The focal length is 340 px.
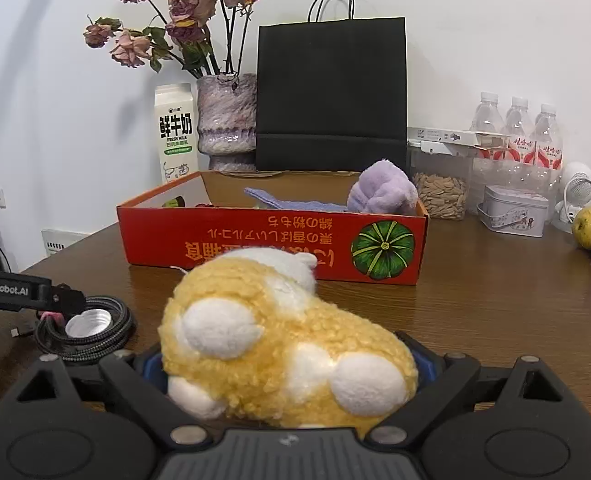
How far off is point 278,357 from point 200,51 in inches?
23.12

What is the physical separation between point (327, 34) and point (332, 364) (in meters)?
0.536

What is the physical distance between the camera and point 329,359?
84mm

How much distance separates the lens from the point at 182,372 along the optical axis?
85mm

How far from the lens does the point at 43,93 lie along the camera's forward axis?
83.4 cm

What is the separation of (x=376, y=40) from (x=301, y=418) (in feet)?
1.724

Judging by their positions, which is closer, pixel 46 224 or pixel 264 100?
pixel 264 100

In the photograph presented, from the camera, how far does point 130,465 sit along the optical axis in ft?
0.137

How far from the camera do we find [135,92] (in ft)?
2.412

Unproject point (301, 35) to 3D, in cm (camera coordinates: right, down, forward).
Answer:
(1.1, -33.8, 49.0)

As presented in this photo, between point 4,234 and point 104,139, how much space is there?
977 millimetres

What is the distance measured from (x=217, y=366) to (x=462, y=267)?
1.116 feet

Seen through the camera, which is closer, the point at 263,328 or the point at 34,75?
the point at 263,328

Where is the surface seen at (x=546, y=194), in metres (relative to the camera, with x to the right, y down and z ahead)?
(0.455, -0.088, 0.491)

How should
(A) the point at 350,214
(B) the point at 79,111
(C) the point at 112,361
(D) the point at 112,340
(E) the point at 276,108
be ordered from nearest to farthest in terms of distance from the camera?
(C) the point at 112,361 → (D) the point at 112,340 → (A) the point at 350,214 → (E) the point at 276,108 → (B) the point at 79,111

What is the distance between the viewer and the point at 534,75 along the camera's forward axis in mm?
465

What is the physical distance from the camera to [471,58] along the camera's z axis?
0.501 metres

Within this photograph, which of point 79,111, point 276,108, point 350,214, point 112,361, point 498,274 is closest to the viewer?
point 112,361

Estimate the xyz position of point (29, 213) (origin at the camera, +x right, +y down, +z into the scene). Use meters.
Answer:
(-1.056, -0.120, 1.047)

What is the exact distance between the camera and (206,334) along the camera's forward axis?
0.270 feet

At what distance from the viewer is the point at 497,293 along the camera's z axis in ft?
0.967

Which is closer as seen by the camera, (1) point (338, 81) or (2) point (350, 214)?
(2) point (350, 214)

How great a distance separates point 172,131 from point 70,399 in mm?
579
